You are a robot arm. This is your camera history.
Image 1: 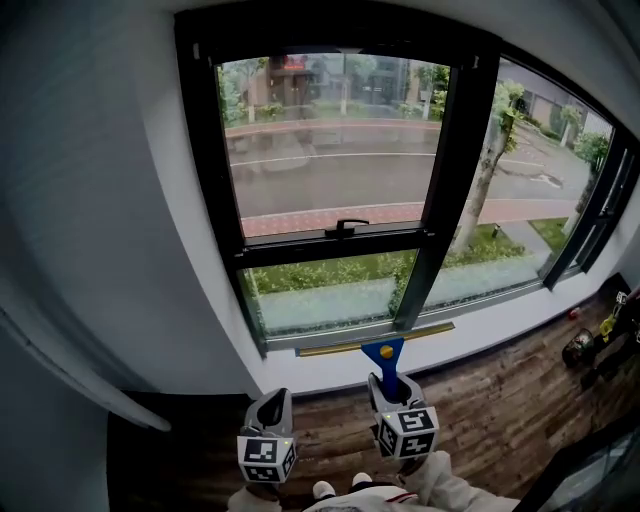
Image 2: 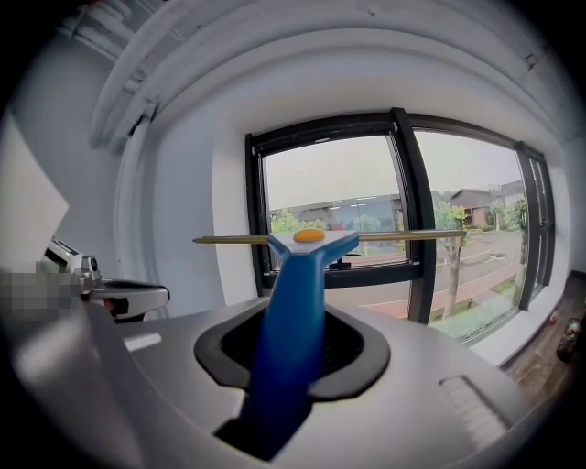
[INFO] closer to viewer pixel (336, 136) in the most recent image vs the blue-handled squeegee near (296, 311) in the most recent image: the blue-handled squeegee near (296, 311) in the most recent image
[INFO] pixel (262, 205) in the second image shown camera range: 74.2 centimetres
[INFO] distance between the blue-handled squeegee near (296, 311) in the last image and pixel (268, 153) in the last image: 85.6 centimetres
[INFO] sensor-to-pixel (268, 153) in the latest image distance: 74.1 centimetres
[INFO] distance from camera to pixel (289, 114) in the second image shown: 61.5 centimetres
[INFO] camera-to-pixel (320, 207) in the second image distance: 74.9 centimetres
